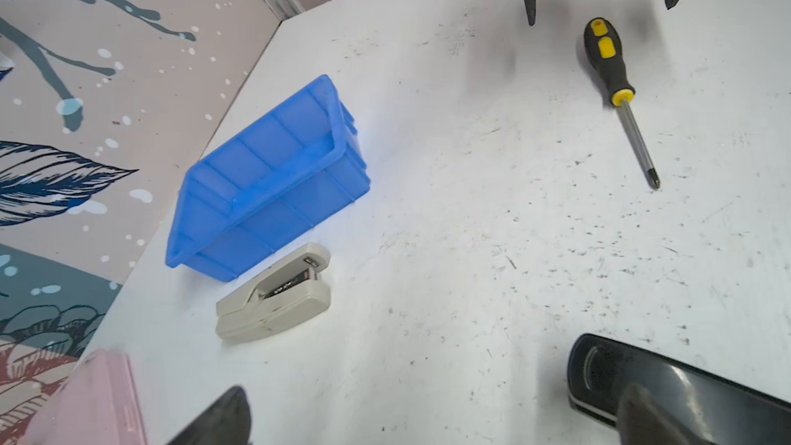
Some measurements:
### wrist cam says up or down from the tool axis for the screwdriver at [604, 48]?
up

### wrist cam says up or down from the tool axis for the pink case at [85, 437]?
down

### The screwdriver at [604, 48] is on the left or the right of the end effector?
right

### Should the TCP slide left or right to align with the blue bin at [258, 212]?
left

### Say whether the pink case at [85, 437] is left of the gripper.
yes

### In this picture, how far from the camera is the pink case at [85, 437]?
30.4 cm

